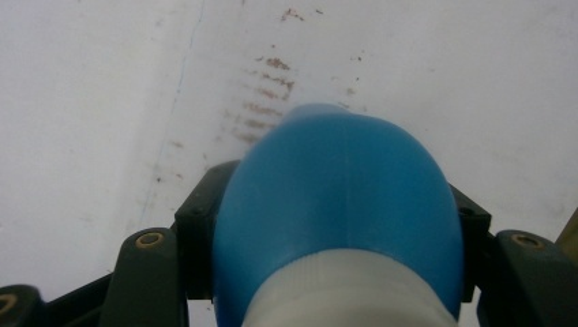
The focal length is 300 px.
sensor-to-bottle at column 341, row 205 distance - 2.6 inches
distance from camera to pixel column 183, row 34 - 7.9 inches
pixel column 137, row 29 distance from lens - 8.0 inches
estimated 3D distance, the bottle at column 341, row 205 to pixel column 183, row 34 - 7.3 inches
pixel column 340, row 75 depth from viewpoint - 8.0 inches
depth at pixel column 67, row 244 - 9.4 inches
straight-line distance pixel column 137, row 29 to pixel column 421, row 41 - 7.6 inches
